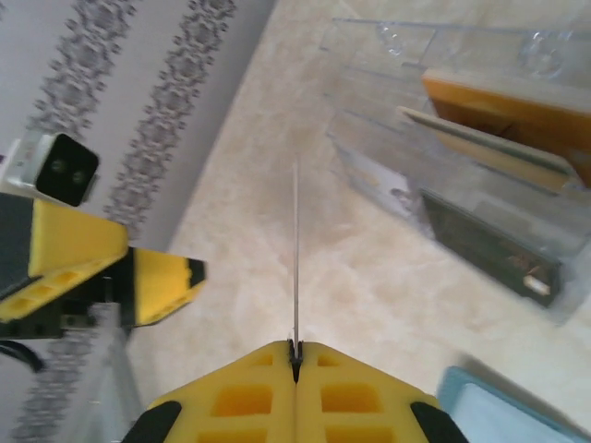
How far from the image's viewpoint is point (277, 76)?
50.3 cm

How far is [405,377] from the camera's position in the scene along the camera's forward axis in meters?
0.25

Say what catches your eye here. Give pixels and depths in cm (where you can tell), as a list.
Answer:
- orange card [508,111]: 15.0 cm
- clear rack [388,120]

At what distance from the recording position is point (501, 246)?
18.4cm

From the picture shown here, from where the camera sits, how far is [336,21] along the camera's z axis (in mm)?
431

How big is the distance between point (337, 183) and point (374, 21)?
7.09 inches

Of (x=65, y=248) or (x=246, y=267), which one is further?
(x=246, y=267)

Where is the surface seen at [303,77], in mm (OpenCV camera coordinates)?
(10, -185, 451)

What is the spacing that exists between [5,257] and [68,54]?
479 mm

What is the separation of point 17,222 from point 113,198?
48.3 centimetres

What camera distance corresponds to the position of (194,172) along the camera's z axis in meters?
0.66

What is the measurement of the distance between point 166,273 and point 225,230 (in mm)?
224

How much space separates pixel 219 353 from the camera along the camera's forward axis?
1.374 ft

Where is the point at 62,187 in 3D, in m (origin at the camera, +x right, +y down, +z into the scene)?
(-0.155, -0.025, 0.239)

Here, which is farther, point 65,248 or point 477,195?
point 477,195

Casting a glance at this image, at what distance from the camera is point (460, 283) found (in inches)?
9.38

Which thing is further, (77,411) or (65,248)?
(77,411)

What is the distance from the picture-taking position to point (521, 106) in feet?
0.47
